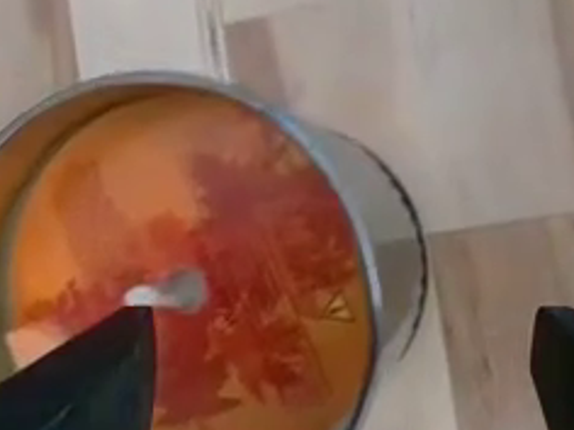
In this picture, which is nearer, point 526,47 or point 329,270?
point 329,270

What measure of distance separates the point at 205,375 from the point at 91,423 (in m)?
0.060

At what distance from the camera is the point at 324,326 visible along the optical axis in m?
0.128

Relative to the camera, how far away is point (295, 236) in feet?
0.417

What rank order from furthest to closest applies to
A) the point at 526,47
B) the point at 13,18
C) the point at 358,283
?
the point at 13,18 → the point at 526,47 → the point at 358,283

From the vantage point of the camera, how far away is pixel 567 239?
191mm

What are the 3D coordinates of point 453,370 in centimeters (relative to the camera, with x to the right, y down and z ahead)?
(4.2, 3.9, 19.8)

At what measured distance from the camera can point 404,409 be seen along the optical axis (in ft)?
0.661

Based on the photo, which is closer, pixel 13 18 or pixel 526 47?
pixel 526 47

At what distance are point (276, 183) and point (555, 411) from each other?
0.053 metres

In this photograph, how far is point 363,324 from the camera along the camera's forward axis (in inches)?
4.89

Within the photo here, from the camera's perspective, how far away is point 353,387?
126 millimetres

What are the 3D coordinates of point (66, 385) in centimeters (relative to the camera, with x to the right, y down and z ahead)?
(-2.2, 1.7, 7.9)

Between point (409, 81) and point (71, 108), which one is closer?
point (71, 108)

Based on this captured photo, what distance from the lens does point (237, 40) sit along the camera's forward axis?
8.28 inches

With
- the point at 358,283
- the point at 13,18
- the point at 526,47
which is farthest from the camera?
the point at 13,18

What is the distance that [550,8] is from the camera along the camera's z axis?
0.626ft

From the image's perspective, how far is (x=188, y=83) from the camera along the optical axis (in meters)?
0.119

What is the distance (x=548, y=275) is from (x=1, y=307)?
0.126m

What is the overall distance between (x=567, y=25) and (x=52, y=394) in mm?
159

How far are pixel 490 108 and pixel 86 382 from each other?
0.142 metres

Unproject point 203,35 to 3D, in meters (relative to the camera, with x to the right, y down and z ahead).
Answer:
(-0.023, -0.049, 0.213)

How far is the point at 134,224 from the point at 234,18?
0.092 metres
